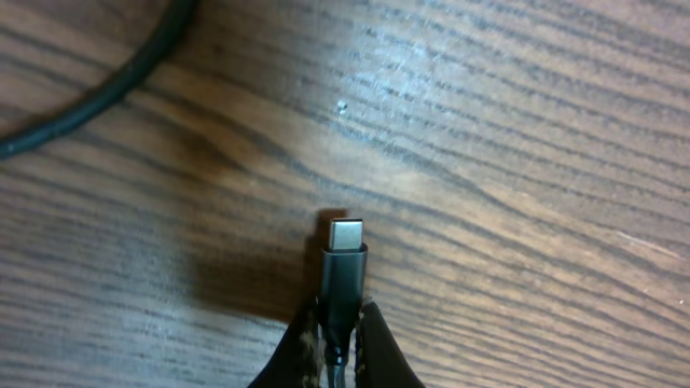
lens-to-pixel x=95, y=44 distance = 7cm
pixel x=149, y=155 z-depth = 8cm
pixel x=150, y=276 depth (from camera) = 9cm
